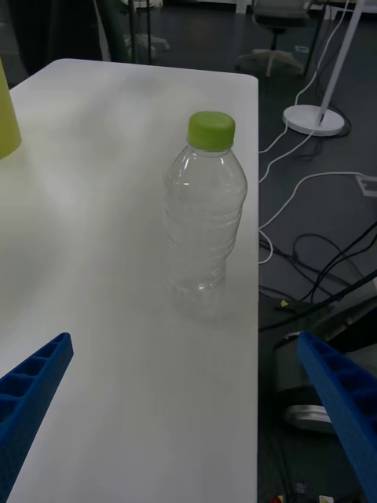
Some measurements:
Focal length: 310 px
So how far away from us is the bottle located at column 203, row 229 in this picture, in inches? 9.2 inches
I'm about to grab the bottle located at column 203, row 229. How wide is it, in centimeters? 6.1 centimeters
